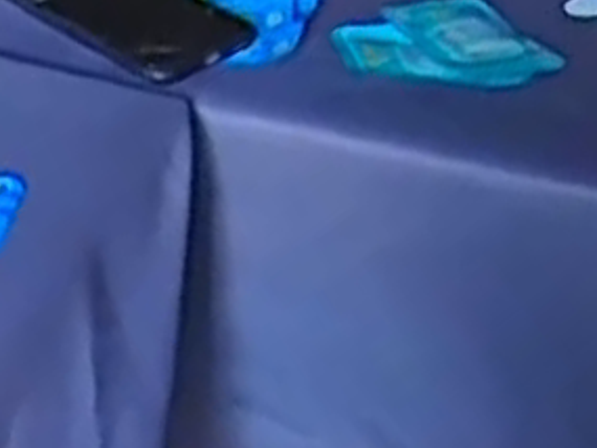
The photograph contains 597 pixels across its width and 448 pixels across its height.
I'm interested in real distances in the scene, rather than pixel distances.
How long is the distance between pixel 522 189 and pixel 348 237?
0.345 feet

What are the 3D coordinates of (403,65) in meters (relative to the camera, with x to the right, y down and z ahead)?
(0.055, -0.084, 0.775)

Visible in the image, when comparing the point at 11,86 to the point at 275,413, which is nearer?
the point at 11,86

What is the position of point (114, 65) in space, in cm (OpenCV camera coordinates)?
(-10.1, -8.7, 77.8)

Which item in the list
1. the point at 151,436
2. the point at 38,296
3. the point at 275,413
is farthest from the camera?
the point at 275,413

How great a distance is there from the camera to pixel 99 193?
2.206 ft

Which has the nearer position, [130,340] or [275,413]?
[130,340]

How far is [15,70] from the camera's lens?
0.774 metres

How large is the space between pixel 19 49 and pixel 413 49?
0.714ft

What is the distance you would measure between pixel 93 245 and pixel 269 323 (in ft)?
0.584

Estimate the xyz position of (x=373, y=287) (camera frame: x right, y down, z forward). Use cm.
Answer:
(4.0, 3.4, 79.0)

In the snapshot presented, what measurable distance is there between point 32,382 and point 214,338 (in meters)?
0.203

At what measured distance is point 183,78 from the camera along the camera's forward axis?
0.767 meters

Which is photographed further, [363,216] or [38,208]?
[363,216]

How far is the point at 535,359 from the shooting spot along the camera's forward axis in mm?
774

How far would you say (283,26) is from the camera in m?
0.810

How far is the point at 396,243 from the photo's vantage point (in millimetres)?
771

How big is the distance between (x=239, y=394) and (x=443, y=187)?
0.195 meters

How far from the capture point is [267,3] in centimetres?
83.1

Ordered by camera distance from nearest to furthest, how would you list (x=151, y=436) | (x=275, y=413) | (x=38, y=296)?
(x=38, y=296) < (x=151, y=436) < (x=275, y=413)

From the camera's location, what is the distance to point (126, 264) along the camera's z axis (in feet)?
2.258

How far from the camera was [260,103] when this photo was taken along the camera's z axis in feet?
2.491

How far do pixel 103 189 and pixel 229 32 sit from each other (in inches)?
7.11
